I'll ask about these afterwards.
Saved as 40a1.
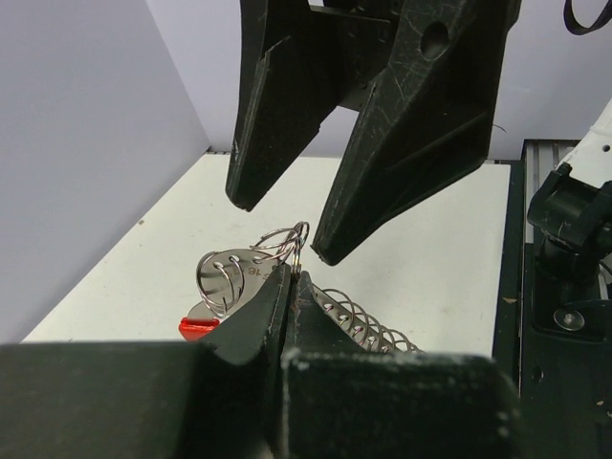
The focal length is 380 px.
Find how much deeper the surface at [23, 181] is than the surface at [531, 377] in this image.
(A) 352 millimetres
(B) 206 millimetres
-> B
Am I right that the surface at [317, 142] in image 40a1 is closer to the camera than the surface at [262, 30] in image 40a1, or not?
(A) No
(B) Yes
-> A
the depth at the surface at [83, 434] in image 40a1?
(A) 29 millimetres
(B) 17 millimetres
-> A
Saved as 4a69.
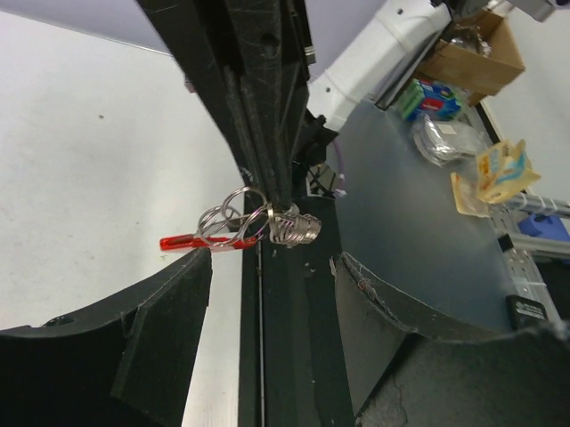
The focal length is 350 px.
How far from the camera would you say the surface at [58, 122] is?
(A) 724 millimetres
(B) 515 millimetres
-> B
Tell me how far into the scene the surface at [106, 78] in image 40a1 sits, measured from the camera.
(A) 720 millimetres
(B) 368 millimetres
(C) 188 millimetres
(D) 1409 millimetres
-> A
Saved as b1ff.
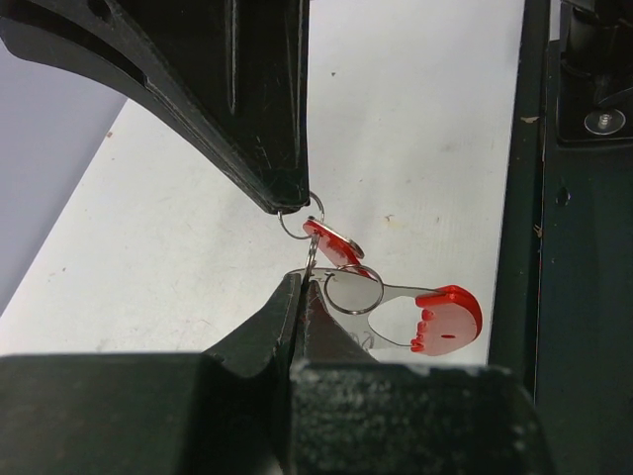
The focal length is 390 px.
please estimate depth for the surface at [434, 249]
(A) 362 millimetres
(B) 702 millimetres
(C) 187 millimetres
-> A
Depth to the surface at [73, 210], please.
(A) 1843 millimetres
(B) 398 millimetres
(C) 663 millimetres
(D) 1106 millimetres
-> C
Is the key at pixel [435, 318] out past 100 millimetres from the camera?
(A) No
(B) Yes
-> B
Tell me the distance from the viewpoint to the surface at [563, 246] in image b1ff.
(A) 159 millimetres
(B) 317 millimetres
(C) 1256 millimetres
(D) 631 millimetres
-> B
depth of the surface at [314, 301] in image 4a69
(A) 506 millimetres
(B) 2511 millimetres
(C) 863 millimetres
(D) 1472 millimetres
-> A
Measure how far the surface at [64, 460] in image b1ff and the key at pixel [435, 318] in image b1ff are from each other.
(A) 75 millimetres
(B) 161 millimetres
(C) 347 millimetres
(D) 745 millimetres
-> B
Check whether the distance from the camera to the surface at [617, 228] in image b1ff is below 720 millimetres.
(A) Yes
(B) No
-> A
